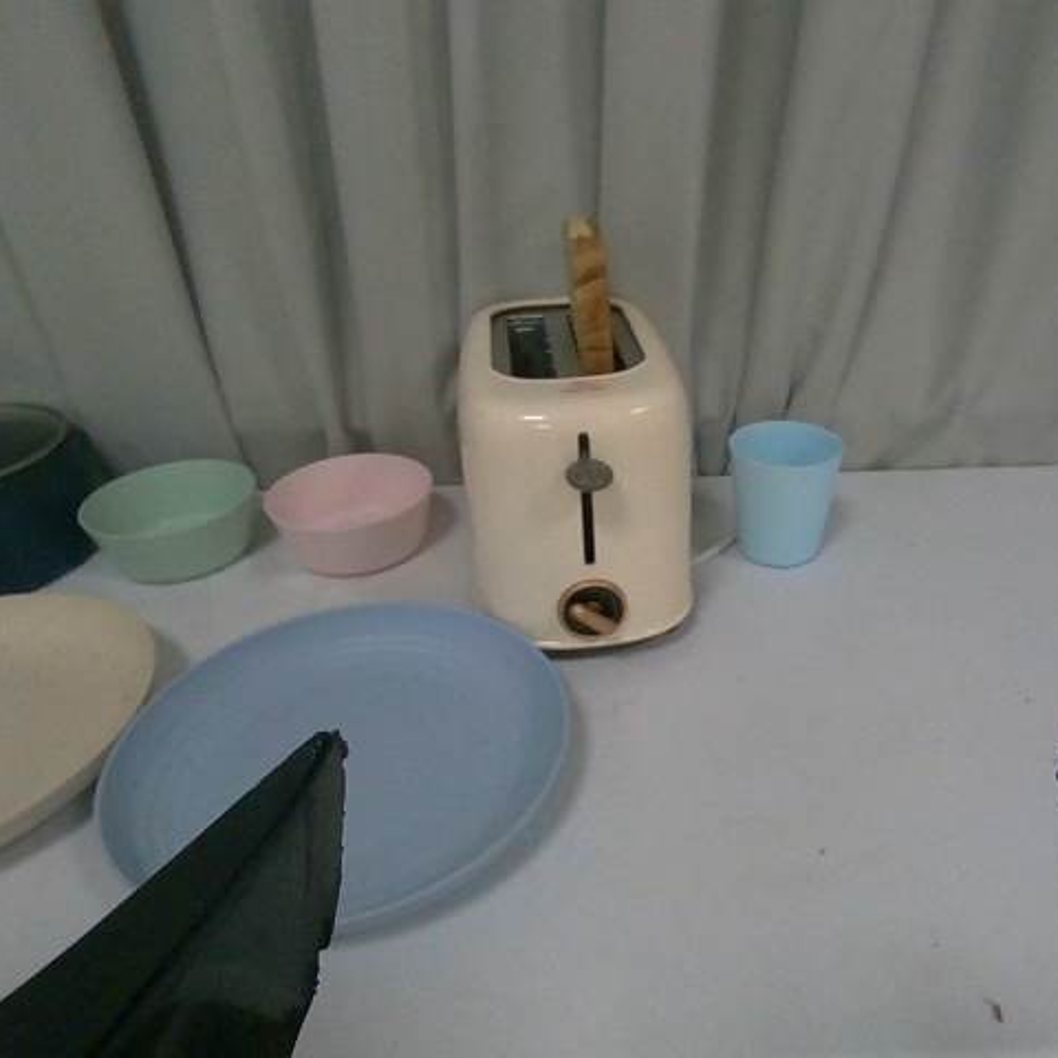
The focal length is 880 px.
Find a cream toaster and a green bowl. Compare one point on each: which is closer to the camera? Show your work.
Cream toaster: at (578, 461), depth ≈ 45.8 cm
Green bowl: at (186, 541), depth ≈ 59.9 cm
Comparison: 45.8 < 59.9
Closer: cream toaster
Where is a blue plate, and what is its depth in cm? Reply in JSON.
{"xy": [450, 710], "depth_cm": 48.9}
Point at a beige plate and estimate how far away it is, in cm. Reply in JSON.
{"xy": [14, 688], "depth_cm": 51.3}
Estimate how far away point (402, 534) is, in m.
0.617
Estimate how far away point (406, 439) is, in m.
0.687
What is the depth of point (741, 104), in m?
0.571
